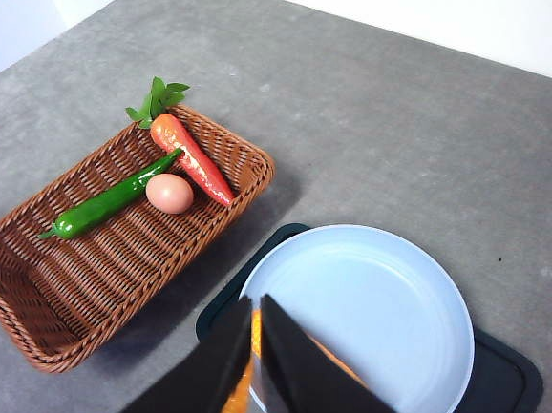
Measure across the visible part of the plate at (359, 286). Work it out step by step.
Real span ≈ 12.4 cm
Edges: (340, 357), (420, 249)
Span in the image = sqrt((420 - 340)^2 + (357 - 249)^2) = 134 px
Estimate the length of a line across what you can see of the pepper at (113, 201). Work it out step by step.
Real span ≈ 2.7 cm
Edges: (107, 189), (119, 210)
Span in the image = sqrt((119 - 107)^2 + (210 - 189)^2) = 24 px
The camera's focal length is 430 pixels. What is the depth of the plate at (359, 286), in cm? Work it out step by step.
Depth = focal length * real span / span in the image = 430 * 12.4 / 134 = 39.8 cm
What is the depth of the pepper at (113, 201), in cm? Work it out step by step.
Depth = focal length * real span / span in the image = 430 * 2.7 / 24 = 48.4 cm
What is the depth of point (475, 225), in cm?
44.9
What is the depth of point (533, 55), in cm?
56.3
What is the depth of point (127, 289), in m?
0.449
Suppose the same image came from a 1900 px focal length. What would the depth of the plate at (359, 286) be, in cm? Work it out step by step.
Depth = focal length * real span / span in the image = 1900 * 12.4 / 134 = 175.8 cm
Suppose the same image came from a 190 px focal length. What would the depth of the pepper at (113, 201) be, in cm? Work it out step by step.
Depth = focal length * real span / span in the image = 190 * 2.7 / 24 = 21.4 cm
